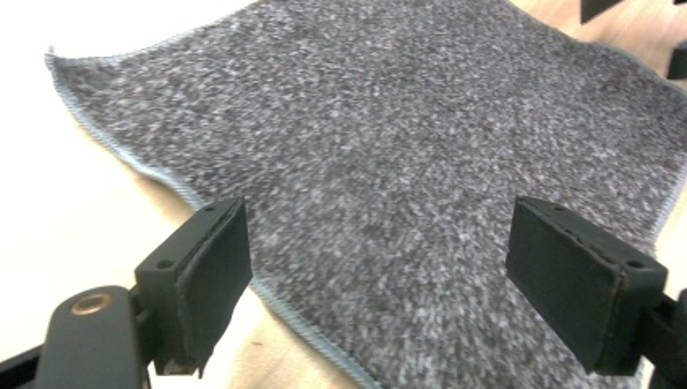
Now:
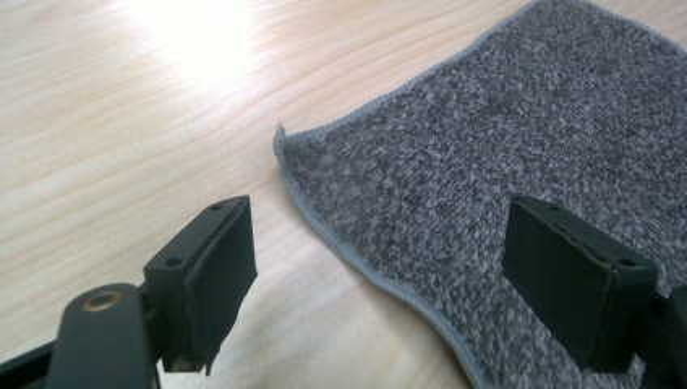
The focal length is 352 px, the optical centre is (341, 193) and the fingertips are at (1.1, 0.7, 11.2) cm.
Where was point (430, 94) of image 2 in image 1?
[235, 24]
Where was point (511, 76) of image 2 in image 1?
[325, 9]
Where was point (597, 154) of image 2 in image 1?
[392, 66]
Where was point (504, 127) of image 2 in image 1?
[307, 48]
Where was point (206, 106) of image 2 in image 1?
out of view
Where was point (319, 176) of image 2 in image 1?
[108, 94]
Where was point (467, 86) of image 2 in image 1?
[274, 16]
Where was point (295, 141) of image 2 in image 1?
[80, 63]
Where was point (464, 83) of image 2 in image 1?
[271, 13]
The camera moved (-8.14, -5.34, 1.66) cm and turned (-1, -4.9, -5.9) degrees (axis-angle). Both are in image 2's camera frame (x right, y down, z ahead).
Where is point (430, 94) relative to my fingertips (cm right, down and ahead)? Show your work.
In image 1: (235, 24)
Lens distortion: small
Corrected for the turn = (235, 24) rotated by (1, 4.9, 5.9) degrees = (284, 11)
Parallax in x = 284 − 430 = -146 px
Pixels from centre = 284 − 341 = -57 px
Depth = (focal length × move right − pixels from centre × move ahead) ÷ parallax = (352 × (-8.14) − (-57) × 1.66) ÷ (-146) = (-2865.28 − (-94.62)) ÷ (-146) = -2770.66 ÷ (-146) = 19.0 cm
Right of the camera = (x − centre x) × depth ÷ focal length = (430 − 341) × 19.0 ÷ 352 = 4.8 cm
Down from the camera = (y − centre y) × depth ÷ focal length = (94 − 193) × 19.0 ÷ 352 = -5.3 cm
From the fingertips = (right, down, depth) − fingertips = (4.8, -5.3, 19.0) − (1.1, 0.7, 11.2) = (3.7, -6.0, 7.8) cm
Between the fingers? no
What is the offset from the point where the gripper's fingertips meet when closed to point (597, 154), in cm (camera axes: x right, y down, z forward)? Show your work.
In image 1: (392, 66)
Lens distortion: small
Corrected for the turn = (392, 66) rotated by (1, 4.9, 5.9) degrees = (437, 64)
Parallax in x = 437 − 597 = -160 px
Pixels from centre = 437 − 341 = 96 px
Depth = (focal length × move right − pixels from centre × move ahead) ÷ parallax = (352 × (-8.14) − 96 × 1.66) ÷ (-160) = (-2865.28 − 159.36) ÷ (-160) = -3024.64 ÷ (-160) = 18.9 cm
Right of the camera ≈ 13.9 cm
Down from the camera ≈ -2.1 cm
From the fingertips = (right, down, depth) − fingertips = (13.9, -2.1, 18.9) − (1.1, 0.7, 11.2) = (12.8, -2.8, 7.7) cm
Between the fingers? no
